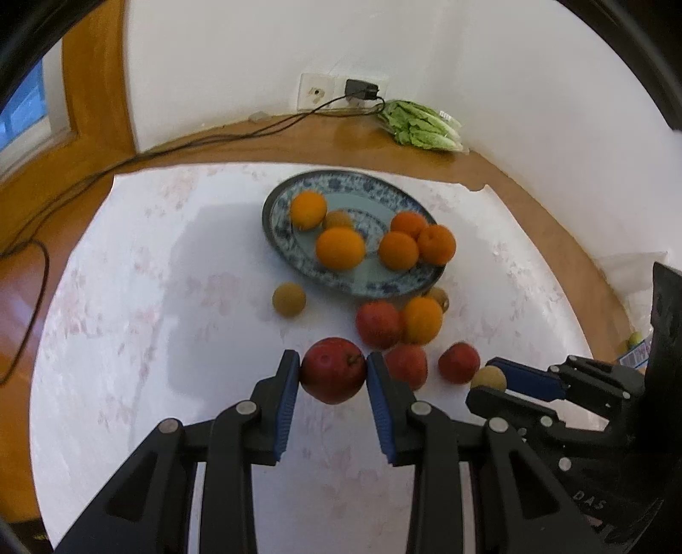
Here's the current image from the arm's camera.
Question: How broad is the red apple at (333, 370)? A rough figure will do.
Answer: 3 cm or so.

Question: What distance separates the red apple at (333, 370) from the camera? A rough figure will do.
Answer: 11 cm or so.

